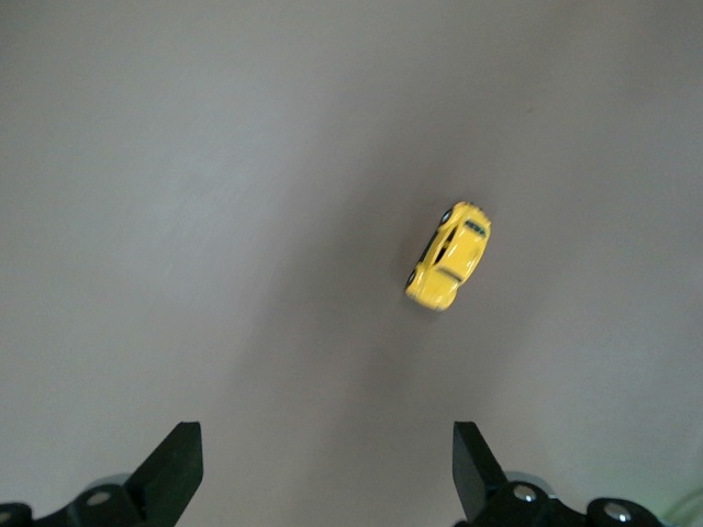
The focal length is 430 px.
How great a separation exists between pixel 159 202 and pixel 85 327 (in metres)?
0.140

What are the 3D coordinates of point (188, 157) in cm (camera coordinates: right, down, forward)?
(-15.0, -10.0, 38.1)

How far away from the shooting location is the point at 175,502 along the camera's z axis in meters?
0.129

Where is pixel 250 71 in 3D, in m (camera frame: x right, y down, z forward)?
(-0.092, -0.173, 0.374)

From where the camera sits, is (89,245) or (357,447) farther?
(357,447)

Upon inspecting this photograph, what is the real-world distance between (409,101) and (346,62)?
6.7 cm

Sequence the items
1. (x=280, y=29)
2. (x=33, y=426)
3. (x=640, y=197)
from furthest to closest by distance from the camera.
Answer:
(x=640, y=197) > (x=33, y=426) > (x=280, y=29)

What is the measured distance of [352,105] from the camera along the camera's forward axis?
391 mm

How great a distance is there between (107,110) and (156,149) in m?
0.051

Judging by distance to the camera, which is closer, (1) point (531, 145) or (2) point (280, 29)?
(2) point (280, 29)

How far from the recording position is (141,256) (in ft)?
1.291

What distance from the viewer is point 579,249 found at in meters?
0.446

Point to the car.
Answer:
(449, 256)

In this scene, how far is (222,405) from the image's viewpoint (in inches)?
17.00

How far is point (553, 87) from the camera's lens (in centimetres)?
41.3

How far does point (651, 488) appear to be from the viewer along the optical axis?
505mm

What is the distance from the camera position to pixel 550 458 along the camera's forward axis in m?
0.488

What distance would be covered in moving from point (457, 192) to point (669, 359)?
32.1 cm
